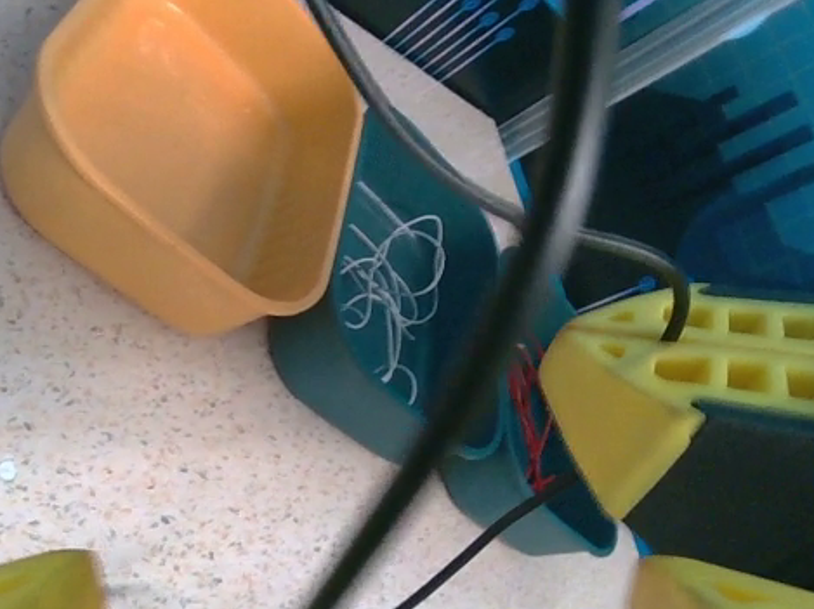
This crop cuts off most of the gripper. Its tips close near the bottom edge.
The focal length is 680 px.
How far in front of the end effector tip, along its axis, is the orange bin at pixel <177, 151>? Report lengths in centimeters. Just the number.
33.0

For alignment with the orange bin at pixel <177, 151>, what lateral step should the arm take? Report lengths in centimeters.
left: 11.0

